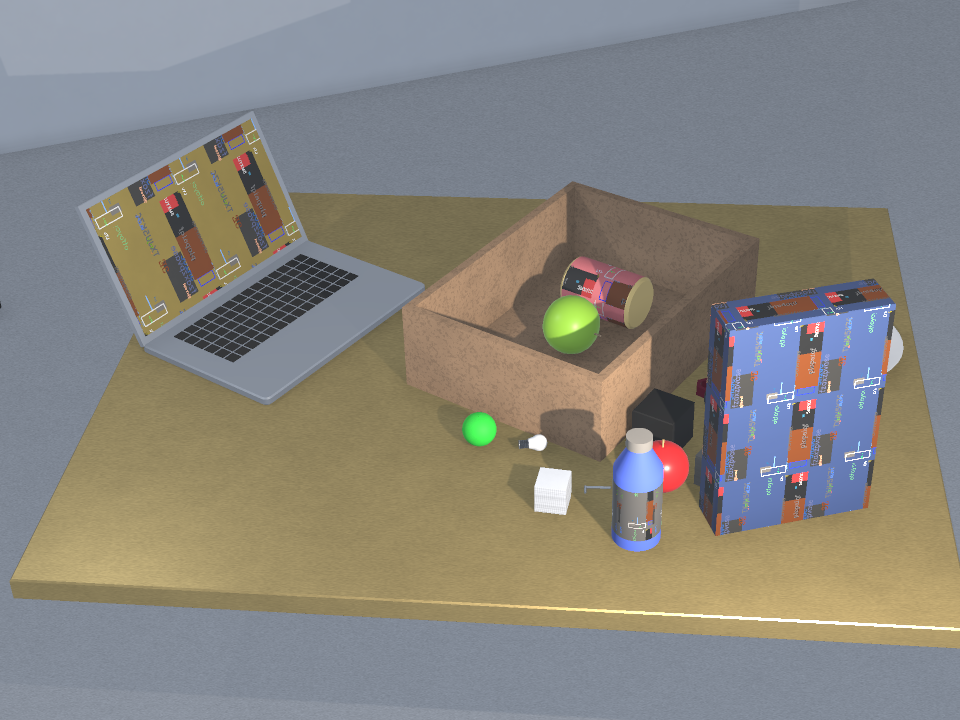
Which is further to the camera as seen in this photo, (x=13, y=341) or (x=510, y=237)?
(x=13, y=341)

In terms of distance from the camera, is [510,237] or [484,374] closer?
[484,374]

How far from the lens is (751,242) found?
2.192 metres

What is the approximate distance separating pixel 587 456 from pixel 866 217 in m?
0.731

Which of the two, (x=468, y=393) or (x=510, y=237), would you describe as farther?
(x=510, y=237)

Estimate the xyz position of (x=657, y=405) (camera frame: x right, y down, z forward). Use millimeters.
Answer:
(218, 56, 2002)

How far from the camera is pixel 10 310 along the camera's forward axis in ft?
11.580

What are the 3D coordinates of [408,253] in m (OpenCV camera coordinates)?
(-0.106, -0.158, 2.427)

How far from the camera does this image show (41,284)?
3615mm

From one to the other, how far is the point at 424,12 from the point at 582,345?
2.379m

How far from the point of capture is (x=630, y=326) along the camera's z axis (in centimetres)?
221.9

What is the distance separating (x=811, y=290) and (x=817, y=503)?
268 millimetres

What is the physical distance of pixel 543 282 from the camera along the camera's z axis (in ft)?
7.691

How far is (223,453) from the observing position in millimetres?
2039

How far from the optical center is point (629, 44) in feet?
15.059

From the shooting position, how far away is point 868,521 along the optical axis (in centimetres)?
189.8

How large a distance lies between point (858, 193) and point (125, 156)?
1808 millimetres
